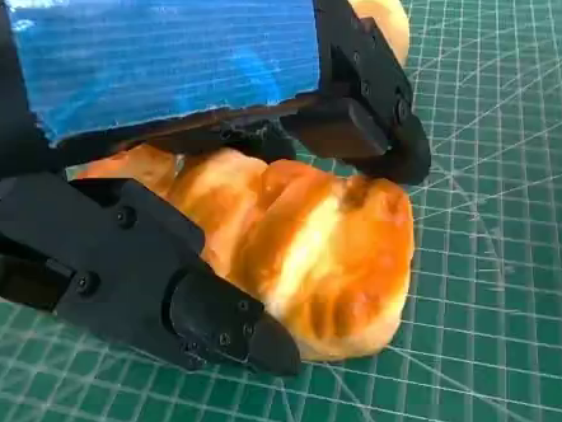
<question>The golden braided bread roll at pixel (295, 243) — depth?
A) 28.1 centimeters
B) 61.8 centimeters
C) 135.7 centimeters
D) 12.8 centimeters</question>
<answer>D</answer>
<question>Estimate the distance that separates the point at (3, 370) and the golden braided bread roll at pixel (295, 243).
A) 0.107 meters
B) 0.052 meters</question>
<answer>A</answer>
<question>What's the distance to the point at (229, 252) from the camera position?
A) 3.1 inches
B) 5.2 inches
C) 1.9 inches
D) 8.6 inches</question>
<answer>B</answer>
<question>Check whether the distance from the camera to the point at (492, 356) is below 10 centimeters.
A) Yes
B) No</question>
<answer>B</answer>
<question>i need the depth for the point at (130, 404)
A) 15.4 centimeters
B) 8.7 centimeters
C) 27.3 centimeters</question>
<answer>A</answer>
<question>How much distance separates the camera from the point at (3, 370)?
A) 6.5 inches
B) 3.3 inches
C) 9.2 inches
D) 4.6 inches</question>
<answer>A</answer>
